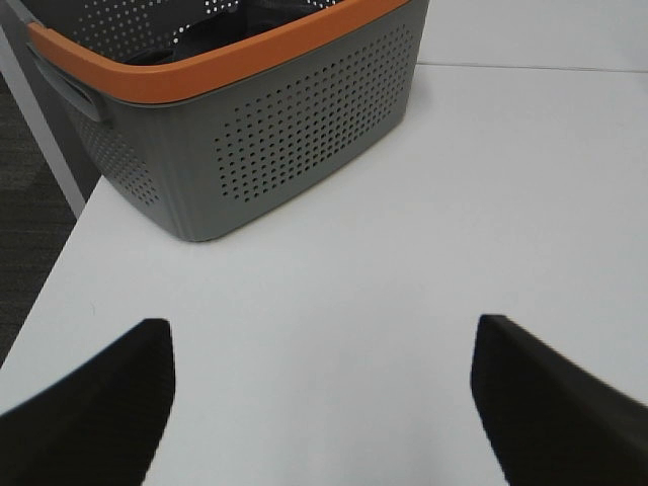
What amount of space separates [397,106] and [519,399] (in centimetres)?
51.3

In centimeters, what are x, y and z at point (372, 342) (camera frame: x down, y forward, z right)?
(10.0, 41.1, 4.1)

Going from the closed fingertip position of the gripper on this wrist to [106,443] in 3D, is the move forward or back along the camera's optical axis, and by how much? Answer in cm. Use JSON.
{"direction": "back", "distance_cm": 3.5}

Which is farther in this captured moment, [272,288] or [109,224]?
[109,224]

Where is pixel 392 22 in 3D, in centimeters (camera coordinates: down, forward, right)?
(-18.5, 46.9, 6.5)

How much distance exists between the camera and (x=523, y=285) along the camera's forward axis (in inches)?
17.81

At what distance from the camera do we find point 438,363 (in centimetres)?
39.9

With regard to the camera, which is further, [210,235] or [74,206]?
[74,206]

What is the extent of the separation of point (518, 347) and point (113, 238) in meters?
0.45

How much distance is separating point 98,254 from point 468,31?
2.054 feet

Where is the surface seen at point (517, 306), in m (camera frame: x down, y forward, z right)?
(0.074, 0.437, 0.170)

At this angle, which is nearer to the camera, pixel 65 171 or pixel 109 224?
pixel 109 224

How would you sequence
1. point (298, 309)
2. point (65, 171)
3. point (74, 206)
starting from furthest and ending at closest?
point (74, 206)
point (65, 171)
point (298, 309)

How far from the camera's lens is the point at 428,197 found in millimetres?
528

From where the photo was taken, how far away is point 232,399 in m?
0.38

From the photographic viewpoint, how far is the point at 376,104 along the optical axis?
533mm

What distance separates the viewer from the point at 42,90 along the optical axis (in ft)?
1.87

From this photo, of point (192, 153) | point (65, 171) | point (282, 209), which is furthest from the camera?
point (65, 171)

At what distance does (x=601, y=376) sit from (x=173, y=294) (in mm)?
357

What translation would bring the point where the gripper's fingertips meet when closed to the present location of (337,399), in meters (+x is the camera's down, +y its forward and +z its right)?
(0.103, 0.257, 0.012)

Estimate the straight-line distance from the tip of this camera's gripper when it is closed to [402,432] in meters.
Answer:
0.28

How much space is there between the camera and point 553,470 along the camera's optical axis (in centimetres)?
8.6

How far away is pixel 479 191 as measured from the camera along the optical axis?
53.6 cm

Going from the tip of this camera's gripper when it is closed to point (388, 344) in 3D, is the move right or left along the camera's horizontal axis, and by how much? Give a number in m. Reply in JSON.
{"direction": "right", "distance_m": 0.054}

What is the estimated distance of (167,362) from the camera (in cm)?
11.5

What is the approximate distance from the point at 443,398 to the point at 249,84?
0.919ft

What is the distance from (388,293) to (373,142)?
0.20m
